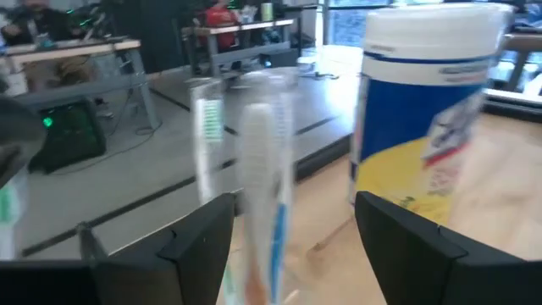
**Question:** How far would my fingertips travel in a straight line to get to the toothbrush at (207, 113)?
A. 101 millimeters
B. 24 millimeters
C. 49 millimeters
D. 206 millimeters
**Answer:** A

